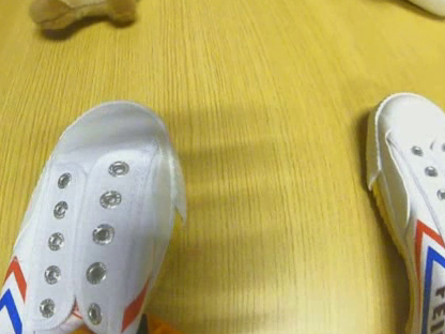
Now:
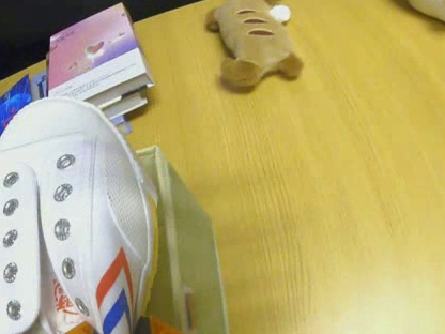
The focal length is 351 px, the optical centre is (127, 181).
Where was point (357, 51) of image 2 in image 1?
[232, 1]
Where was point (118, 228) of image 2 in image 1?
moved
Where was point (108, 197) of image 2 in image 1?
moved
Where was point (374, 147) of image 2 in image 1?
[193, 121]
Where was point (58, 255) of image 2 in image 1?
moved
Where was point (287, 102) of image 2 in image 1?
[102, 53]
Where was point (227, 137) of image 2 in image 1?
[11, 92]
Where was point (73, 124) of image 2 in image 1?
moved
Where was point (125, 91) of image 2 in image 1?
out of view
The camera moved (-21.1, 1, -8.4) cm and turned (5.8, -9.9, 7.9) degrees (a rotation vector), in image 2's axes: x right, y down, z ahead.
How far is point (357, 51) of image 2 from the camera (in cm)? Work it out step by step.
In image 1: (232, 1)
Lens distortion: too large to triangulate
Depth by eye ≈ 42.8 cm
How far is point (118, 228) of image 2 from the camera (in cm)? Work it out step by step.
In image 1: it moved, so can't triangulate
Depth by eye ≈ 13.5 cm
